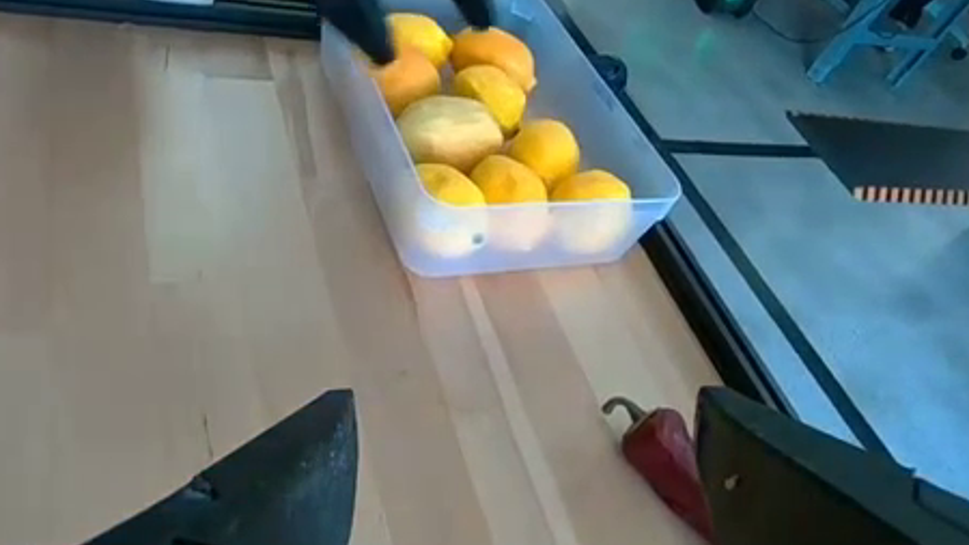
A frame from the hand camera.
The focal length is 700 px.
1. In top-left-origin pixel coordinates, would checking whether the y of the yellow lemon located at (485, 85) exceeds the y of the dark red chili pepper located at (657, 442) return true?
A: yes B: no
B: no
2. Scanning the photo from top to bottom, which of the dark red chili pepper located at (657, 442) or the yellow lemon would you reach last?
A: the yellow lemon B: the dark red chili pepper
B: the dark red chili pepper
3. In a photo editor, should I drag the yellow lemon right or left to bring it horizontally closer to the dark red chili pepper located at (657, 442)?
A: right B: left
A: right
4. If the yellow lemon and the dark red chili pepper located at (657, 442) were packed into a tray keeping their left-to-right order from the photo, which end would the yellow lemon go in, left or right?
A: left B: right
A: left
